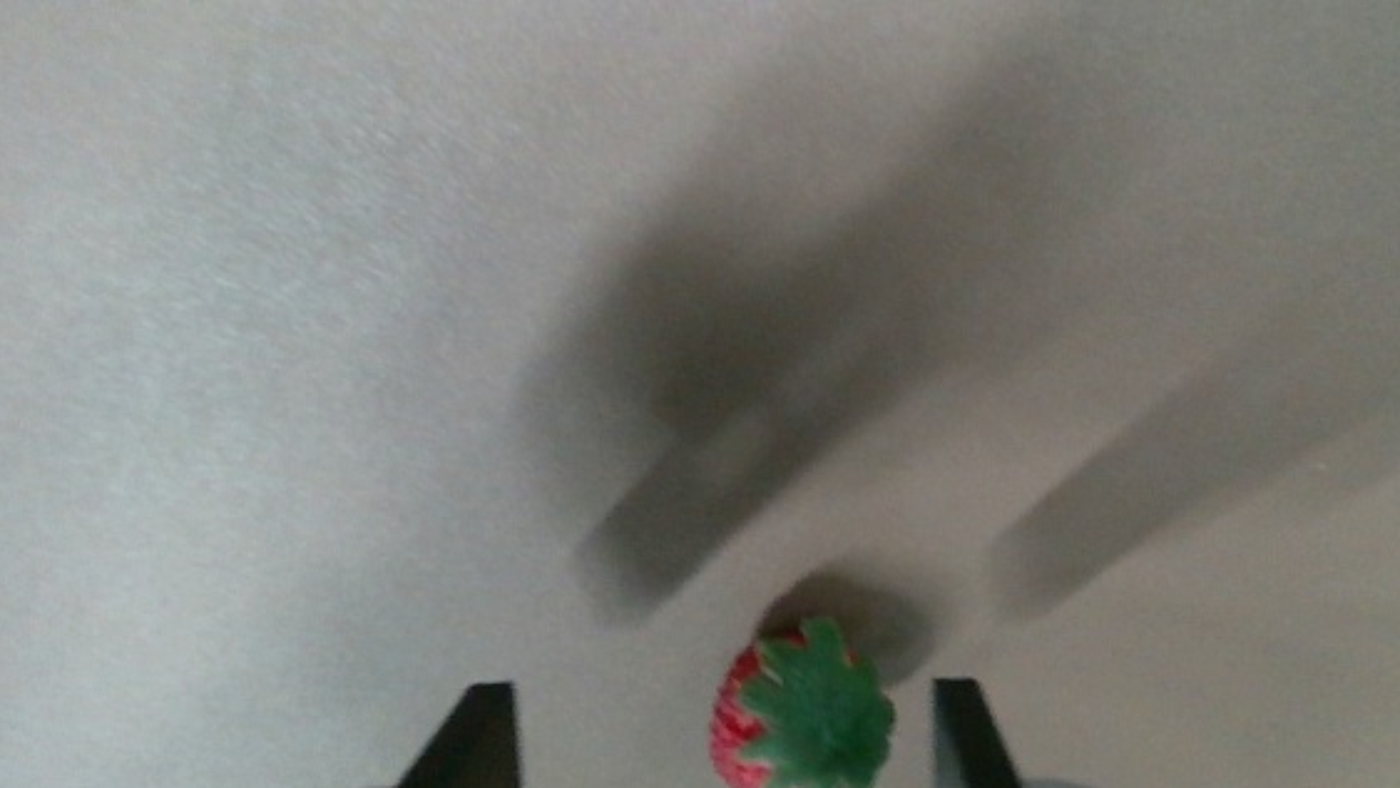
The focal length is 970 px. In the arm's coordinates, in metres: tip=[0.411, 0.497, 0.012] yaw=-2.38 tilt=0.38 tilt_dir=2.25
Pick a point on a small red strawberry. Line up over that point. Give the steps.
Small red strawberry: at (801, 719)
Where the gripper would land: (728, 691)
Error right in the image ~ 0.013 m
Error up in the image ~ 0.000 m
Image right, in the arm's axes = (cos(yaw), sin(yaw)) = (cos(-2.38), sin(-2.38)) = (-0.724, -0.690)
Image up, in the arm's axes = (-sin(yaw), cos(yaw)) = (0.690, -0.724)
Move = error right * image right + error up * image up = 0.013 * (-0.724, -0.690) + 0.000 * (0.690, -0.724) = (-0.009, -0.009) m
New position = tip + move = (0.411, 0.497) + (-0.009, -0.009) = (0.402, 0.488) m
Length of the move = sqrt((-0.009)**2 + (-0.009)**2) = 0.013 m
Lined up before moving (within 0.02 m)? 0.013 < 0.02, so yes
